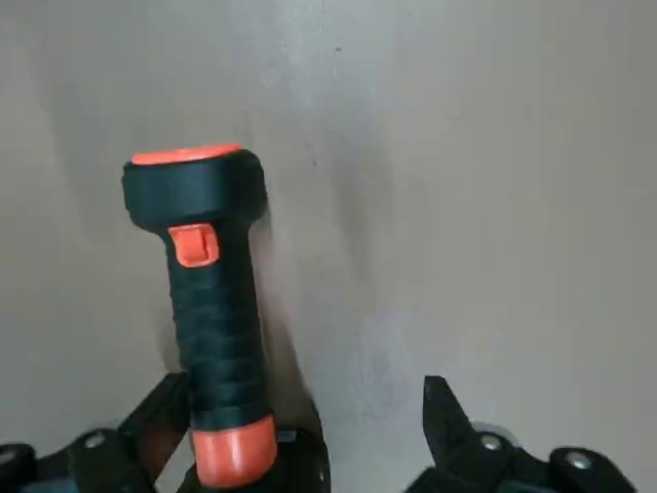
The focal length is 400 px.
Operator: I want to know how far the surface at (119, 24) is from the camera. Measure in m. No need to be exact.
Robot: 0.18 m.
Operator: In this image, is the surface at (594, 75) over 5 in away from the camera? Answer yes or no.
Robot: yes
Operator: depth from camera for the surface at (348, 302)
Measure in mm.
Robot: Close to 215 mm.
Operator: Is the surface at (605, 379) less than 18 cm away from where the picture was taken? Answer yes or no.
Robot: no
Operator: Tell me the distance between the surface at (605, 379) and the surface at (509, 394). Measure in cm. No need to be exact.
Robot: I get 6 cm.
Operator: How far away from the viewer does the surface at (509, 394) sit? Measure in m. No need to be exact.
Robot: Roughly 0.23 m from the viewpoint.
